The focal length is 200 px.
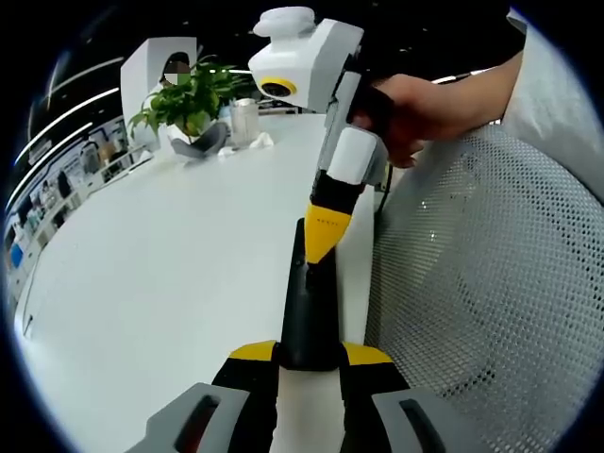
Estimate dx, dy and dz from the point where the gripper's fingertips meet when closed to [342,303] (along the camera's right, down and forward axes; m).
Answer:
(0.026, -0.002, 0.026)

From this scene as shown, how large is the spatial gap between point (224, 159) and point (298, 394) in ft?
1.64

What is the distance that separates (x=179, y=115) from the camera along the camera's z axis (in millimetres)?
390

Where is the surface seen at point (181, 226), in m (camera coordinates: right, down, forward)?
(-0.178, -0.020, 0.230)

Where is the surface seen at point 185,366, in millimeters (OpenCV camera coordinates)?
(-94, 92, 103)

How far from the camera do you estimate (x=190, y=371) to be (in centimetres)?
10.1

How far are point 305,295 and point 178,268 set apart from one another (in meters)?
0.14

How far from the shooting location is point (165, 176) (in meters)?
0.39

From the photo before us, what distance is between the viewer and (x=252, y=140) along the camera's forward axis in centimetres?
50.1

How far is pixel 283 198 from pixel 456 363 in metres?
0.27

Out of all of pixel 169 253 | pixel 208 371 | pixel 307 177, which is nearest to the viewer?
pixel 208 371

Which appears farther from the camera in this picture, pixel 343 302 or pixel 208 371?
pixel 343 302

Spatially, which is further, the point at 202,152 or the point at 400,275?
the point at 202,152

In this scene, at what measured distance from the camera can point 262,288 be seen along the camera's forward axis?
0.16m

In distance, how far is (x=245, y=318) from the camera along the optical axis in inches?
5.51

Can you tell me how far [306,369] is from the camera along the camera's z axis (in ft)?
0.35

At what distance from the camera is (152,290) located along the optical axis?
15.2 cm

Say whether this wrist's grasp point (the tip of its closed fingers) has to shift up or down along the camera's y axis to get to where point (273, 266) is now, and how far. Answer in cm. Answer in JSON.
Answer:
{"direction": "up", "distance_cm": 2.7}

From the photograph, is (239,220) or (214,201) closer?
(239,220)

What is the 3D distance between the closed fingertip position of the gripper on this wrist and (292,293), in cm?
2.4

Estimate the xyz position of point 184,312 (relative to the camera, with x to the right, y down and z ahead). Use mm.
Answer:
(-110, 61, 138)

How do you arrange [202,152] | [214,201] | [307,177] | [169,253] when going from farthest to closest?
[202,152] > [307,177] > [214,201] > [169,253]

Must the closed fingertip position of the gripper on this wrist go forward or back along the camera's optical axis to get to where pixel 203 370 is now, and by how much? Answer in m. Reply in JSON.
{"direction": "back", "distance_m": 0.020}

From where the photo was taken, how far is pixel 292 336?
0.12 m

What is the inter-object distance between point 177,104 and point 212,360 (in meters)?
0.62

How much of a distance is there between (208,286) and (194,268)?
3.2 cm

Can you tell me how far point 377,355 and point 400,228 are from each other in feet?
0.43
